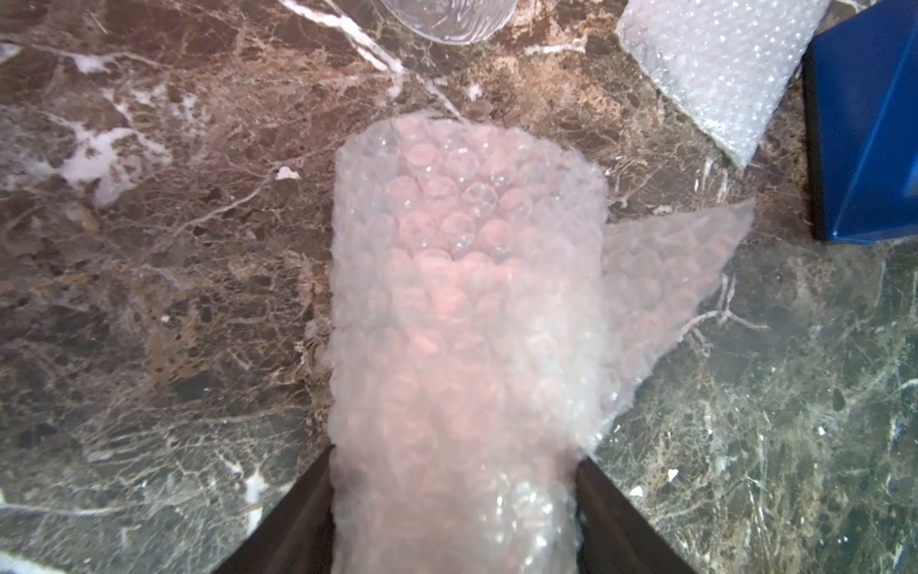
In gripper coordinates, how is the bubble wrap sheet at (718, 52) offset from the fingertips? -> 17.7 centimeters right, 11.7 centimeters up and 19.0 centimeters forward
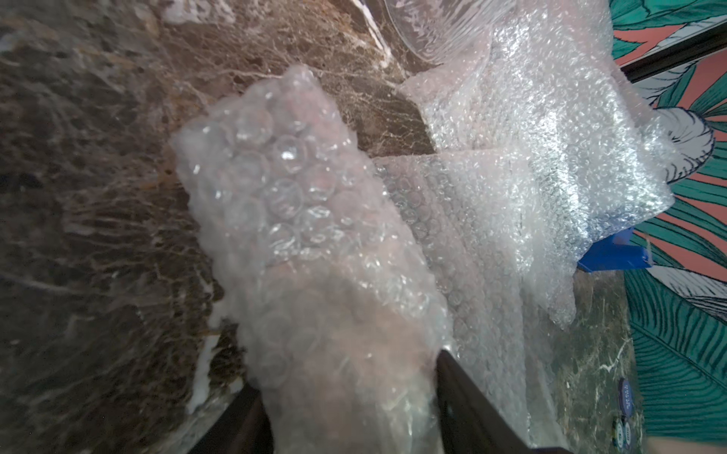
In gripper coordinates, how is the bubble wrap sheet at (536, 97) offset from the fingertips? -> 18.8 centimeters right, 7.6 centimeters up and 22.9 centimeters forward
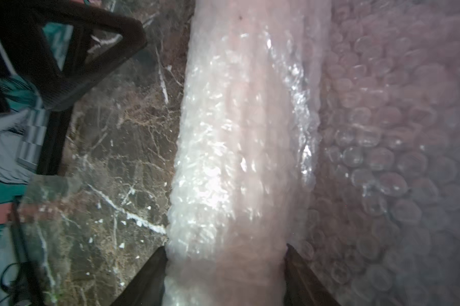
In gripper coordinates, how is the bubble wrap at (242, 219) offset from the fingertips? -> 0.8 centimeters right, 3.1 centimeters up and 0.7 centimeters back
